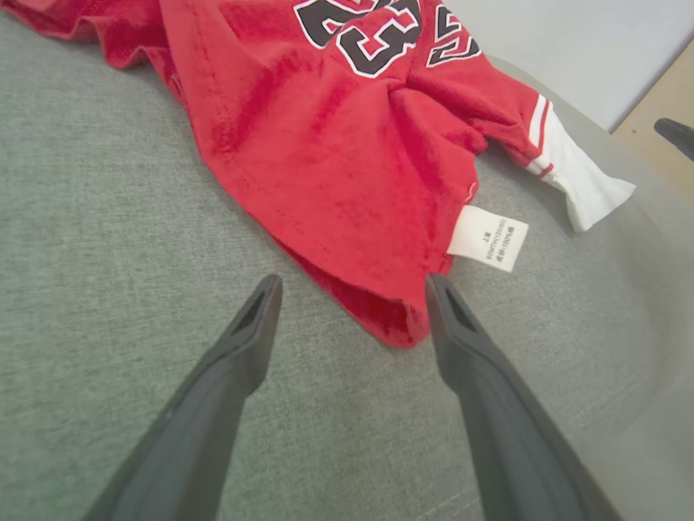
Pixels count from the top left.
the spot at (328, 69) camera distance - 8.5 inches.
the spot at (69, 209) camera distance - 4.7 inches.
the spot at (229, 263) camera distance - 5.1 inches.
the spot at (144, 74) camera distance - 6.8 inches.
the spot at (244, 148) camera distance - 6.5 inches.
the spot at (493, 381) camera distance - 2.7 inches.
distance camera to the spot at (134, 363) - 4.0 inches.
range the spot at (328, 69) to the spot at (244, 148) - 3.5 inches.
